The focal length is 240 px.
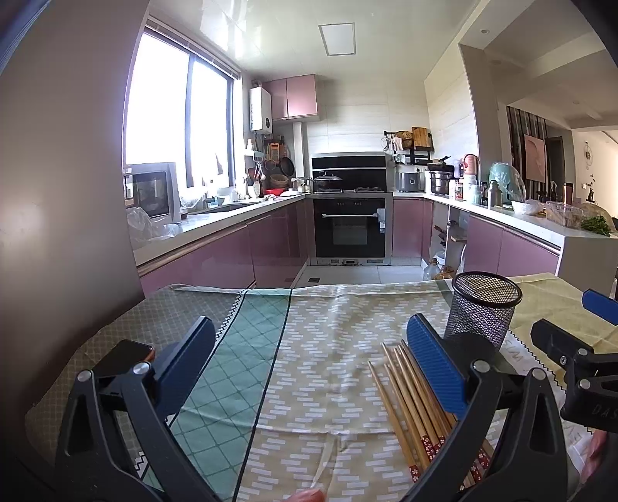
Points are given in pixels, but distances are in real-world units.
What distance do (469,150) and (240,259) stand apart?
1963 millimetres

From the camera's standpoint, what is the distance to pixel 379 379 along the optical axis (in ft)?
0.73

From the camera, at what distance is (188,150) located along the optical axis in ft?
5.04

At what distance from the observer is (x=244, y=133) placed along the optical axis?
2193 millimetres

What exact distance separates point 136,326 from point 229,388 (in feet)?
0.70

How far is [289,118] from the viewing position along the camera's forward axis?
251.0cm

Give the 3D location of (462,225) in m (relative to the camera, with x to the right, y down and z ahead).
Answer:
(1.063, -0.169, 1.418)

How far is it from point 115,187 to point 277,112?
8.647 ft

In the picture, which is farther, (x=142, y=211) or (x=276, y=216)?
(x=276, y=216)

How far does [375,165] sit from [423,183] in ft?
1.98

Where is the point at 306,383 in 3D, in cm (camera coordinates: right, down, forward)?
(-0.4, 14.5, 22.9)

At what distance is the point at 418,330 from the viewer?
0.10 metres

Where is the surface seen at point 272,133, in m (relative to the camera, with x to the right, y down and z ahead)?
(-0.489, -1.480, 2.737)

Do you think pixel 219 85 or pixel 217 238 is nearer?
pixel 217 238

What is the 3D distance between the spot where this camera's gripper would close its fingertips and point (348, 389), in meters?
0.15

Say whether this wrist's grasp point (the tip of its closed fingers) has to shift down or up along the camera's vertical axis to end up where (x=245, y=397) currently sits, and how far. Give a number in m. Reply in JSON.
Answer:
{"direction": "down", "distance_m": 0.119}

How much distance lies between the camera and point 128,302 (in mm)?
364

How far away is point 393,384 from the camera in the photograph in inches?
8.39

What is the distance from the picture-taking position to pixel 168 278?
1.979 ft

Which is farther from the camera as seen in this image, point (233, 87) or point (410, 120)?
point (410, 120)

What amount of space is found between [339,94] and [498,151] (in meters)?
2.02

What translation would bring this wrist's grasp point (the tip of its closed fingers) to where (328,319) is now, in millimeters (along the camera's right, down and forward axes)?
(26, 68, 213)

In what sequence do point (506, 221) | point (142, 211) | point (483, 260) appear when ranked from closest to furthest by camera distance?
1. point (142, 211)
2. point (506, 221)
3. point (483, 260)

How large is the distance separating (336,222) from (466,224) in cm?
135.8

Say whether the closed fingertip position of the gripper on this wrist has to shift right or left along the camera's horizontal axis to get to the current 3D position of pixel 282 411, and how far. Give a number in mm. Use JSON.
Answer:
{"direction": "left", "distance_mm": 27}

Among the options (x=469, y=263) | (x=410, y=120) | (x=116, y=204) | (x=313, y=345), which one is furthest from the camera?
(x=410, y=120)

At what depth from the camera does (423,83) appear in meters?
2.26
